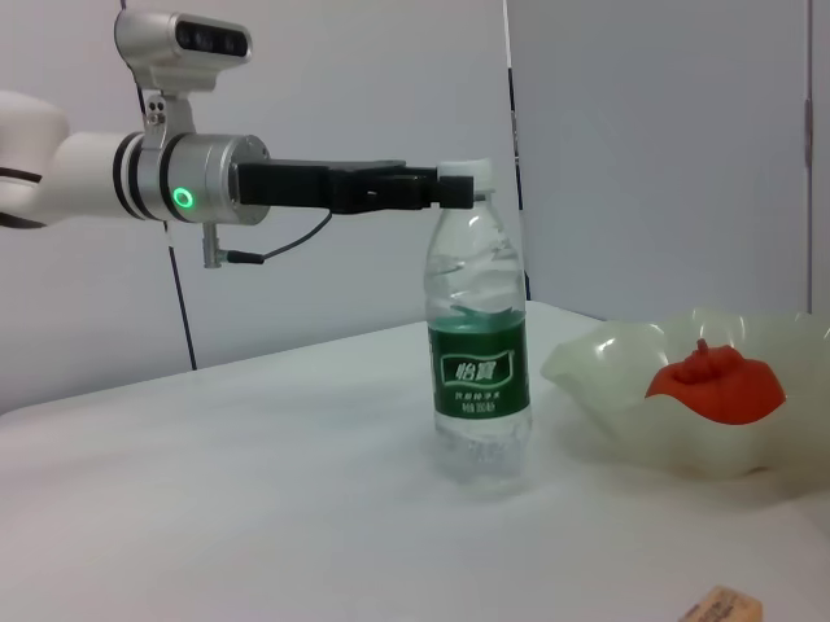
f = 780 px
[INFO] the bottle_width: 5.7 cm.
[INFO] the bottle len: 19.7 cm.
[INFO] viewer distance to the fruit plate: 59.7 cm.
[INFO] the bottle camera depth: 45.2 cm.
